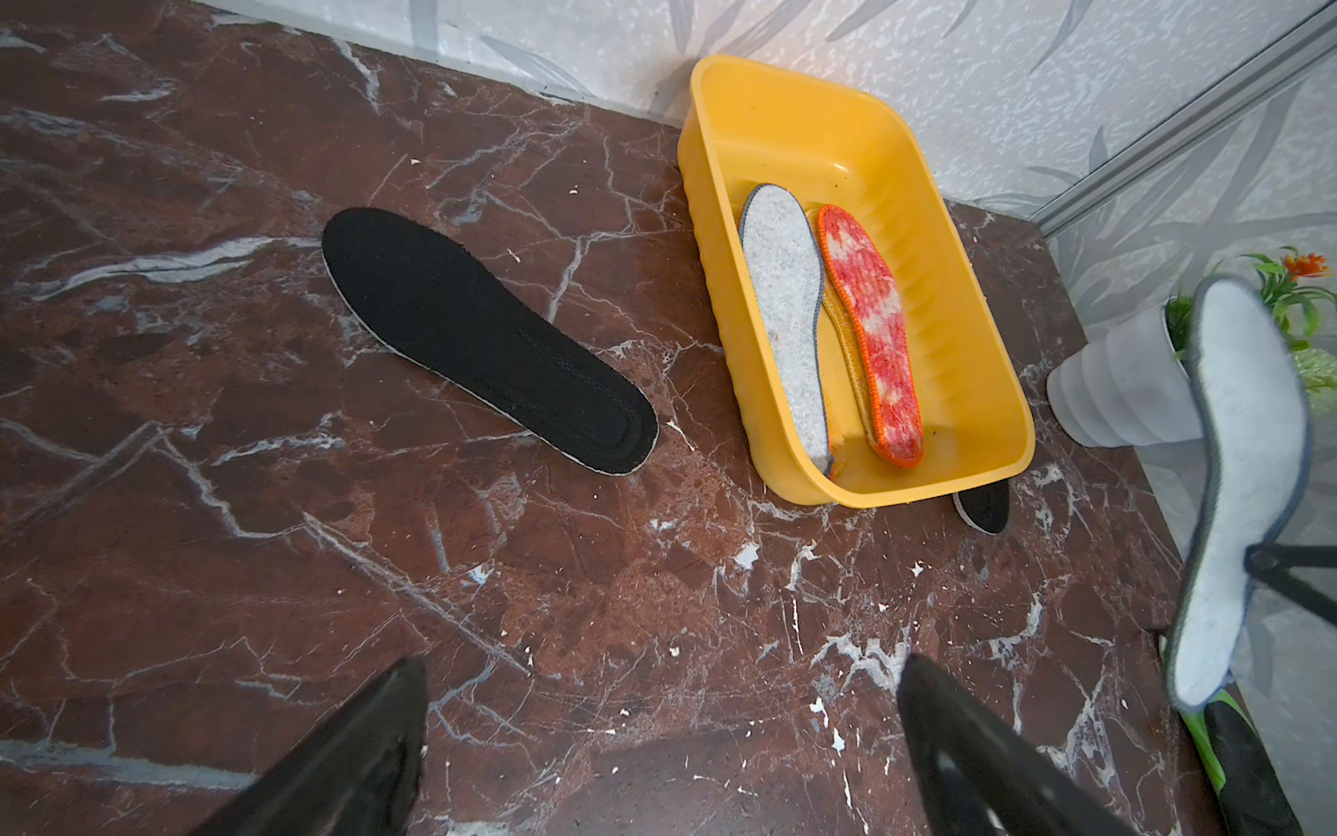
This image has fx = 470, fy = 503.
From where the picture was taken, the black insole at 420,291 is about 29.2 cm away.
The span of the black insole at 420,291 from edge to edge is 6.8 cm.
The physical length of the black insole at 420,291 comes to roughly 23.7 cm.
